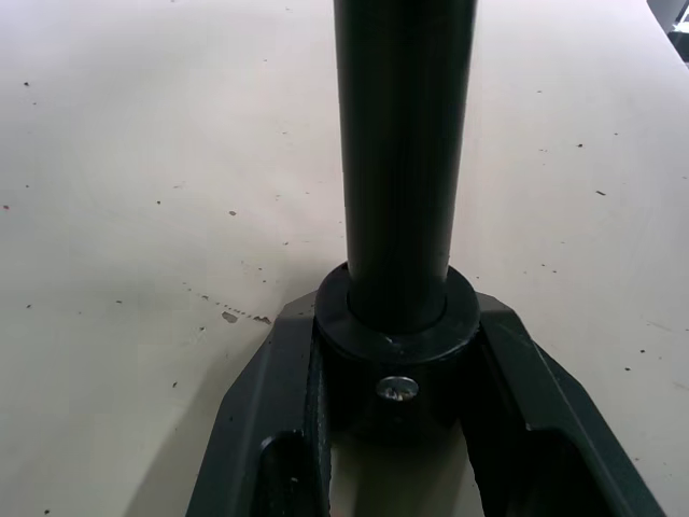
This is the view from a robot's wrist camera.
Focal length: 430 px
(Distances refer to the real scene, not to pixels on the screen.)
Query: How far does the point at (135, 280) sit from the point at (160, 311)? Tell me briefly.
Result: Roughly 1.4 centimetres in a straight line.
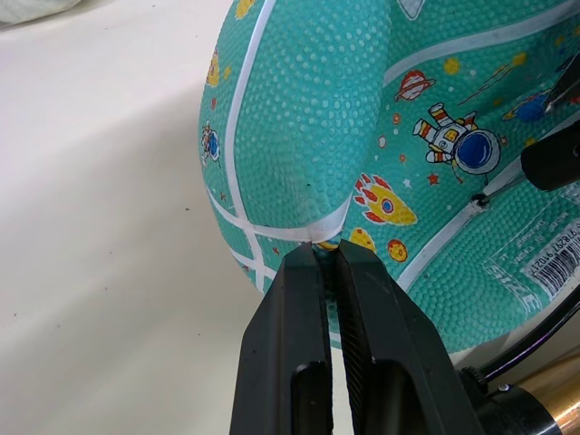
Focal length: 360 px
Query: How far does the point at (462, 298) sit from the point at (262, 137)? Tell me briefly.
Result: Roughly 8.9 centimetres in a straight line.
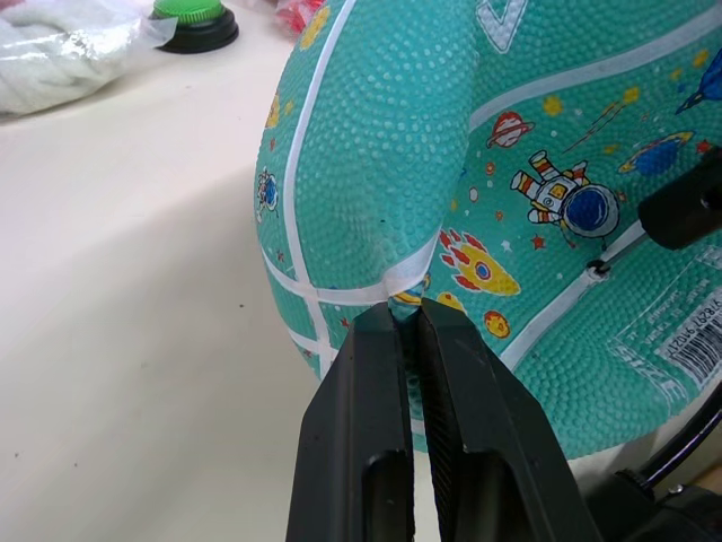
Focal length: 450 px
Query: How far does the point at (617, 236) sit from the point at (68, 28)? Tell me briefly.
Result: Roughly 39.1 centimetres in a straight line.
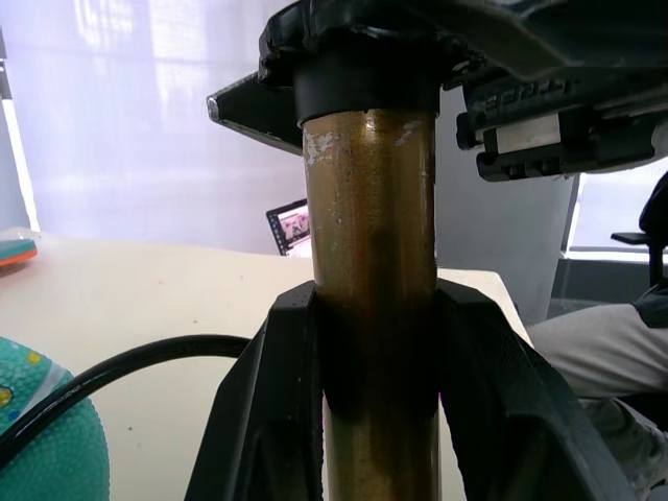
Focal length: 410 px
Query: How far does the point at (553, 114) sit from the point at (65, 440)? Tell me briefly.
Result: Roughly 16.6 centimetres in a straight line.
